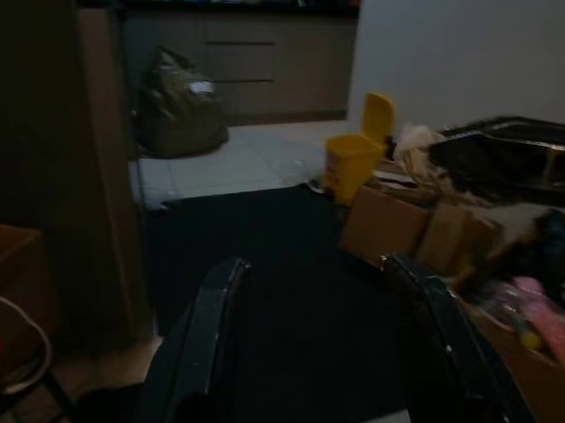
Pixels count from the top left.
### What's the range from the camera to the point at x=467, y=377?
Options: 3.1 centimeters | 6.7 centimeters
6.7 centimeters

### Give me the depth of the point at x=515, y=256.
Options: 31.4 centimeters | 45.6 centimeters | 96.0 centimeters | 66.2 centimeters
96.0 centimeters

### How far back from the lens is the point at x=91, y=212?
Options: 154.9 centimeters | 280.7 centimeters | 85.5 centimeters
85.5 centimeters

